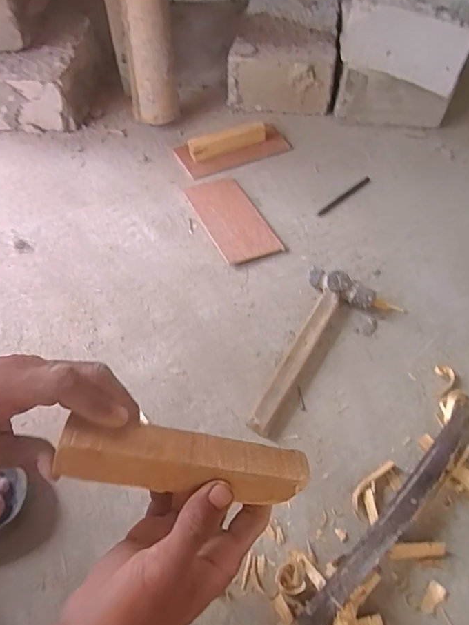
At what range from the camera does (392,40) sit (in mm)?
776

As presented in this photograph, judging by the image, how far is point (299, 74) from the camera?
863 mm

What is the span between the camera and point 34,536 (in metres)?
0.456

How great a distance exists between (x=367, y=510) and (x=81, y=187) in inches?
26.61

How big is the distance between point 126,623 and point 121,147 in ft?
2.652

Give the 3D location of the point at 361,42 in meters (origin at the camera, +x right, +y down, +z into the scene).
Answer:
(0.226, -0.481, 0.806)

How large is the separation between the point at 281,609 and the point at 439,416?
0.275 metres

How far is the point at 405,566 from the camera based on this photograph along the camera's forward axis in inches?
17.22

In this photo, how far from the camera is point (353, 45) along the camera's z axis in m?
0.818

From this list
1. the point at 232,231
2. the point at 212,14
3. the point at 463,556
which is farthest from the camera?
the point at 212,14

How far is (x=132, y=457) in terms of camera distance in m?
0.267

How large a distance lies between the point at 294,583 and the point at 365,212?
556 millimetres

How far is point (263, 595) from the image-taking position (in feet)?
1.380

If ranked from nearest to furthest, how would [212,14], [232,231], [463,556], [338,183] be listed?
1. [463,556]
2. [232,231]
3. [338,183]
4. [212,14]

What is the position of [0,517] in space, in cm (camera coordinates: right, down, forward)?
(-23.0, 20.1, 44.1)

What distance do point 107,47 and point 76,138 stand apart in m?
0.298

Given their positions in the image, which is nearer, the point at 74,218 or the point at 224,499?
the point at 224,499

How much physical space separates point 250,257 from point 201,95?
48.0cm

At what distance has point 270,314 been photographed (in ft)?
2.037

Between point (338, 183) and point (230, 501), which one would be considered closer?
point (230, 501)

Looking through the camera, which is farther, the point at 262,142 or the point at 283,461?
the point at 262,142

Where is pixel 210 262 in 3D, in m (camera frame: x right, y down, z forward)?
(-0.036, -0.076, 0.682)

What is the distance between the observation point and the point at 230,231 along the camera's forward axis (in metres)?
0.706
